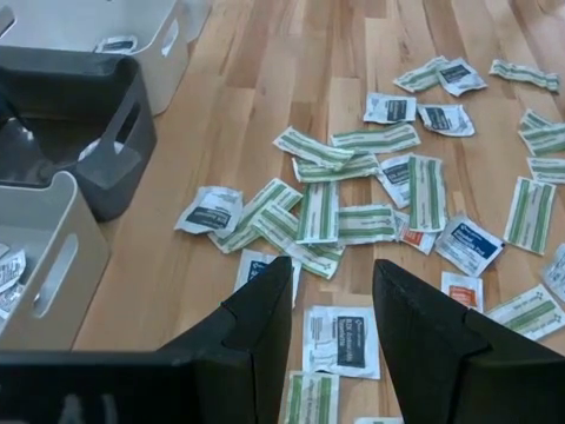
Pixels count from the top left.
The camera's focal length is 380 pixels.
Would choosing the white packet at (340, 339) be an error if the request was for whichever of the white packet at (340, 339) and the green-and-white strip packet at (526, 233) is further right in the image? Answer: yes
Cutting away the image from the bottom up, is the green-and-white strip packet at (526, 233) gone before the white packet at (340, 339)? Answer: no
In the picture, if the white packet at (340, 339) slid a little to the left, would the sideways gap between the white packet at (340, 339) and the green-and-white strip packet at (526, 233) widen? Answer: yes
